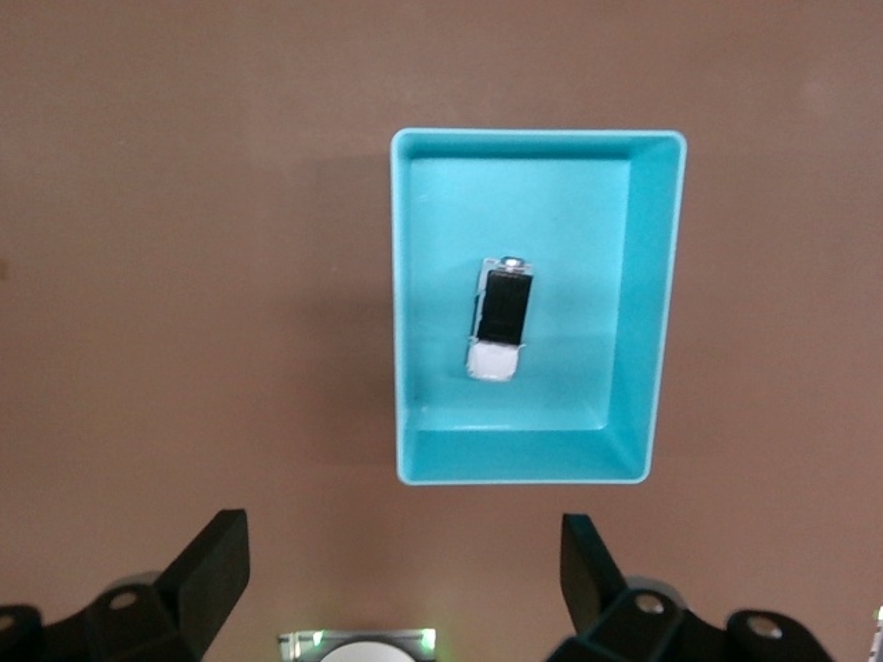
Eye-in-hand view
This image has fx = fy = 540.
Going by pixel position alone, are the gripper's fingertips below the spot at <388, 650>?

No

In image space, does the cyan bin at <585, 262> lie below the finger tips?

No

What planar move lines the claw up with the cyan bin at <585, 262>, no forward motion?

6.3 in right, 3.4 in up

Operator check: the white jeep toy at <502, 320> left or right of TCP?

Right

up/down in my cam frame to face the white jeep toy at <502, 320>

Up

